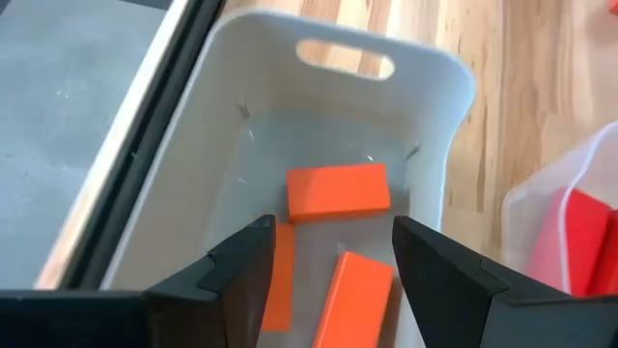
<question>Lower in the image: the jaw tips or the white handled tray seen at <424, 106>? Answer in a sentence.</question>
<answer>In the image, the jaw tips appear lower than the white handled tray seen at <424, 106>.</answer>
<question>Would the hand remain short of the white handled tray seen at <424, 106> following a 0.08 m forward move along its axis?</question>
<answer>Yes</answer>
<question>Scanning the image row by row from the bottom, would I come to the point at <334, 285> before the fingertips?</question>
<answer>Yes.</answer>
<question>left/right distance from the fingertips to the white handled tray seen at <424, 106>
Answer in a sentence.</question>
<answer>Lining my fingers up with the white handled tray seen at <424, 106> takes a sideways move of 0.060 m right.</answer>
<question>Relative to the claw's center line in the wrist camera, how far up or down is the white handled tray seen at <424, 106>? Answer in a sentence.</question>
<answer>The TCP, moving up or down in the tool frame to center on the white handled tray seen at <424, 106>, needs to go 0.030 m up.</answer>
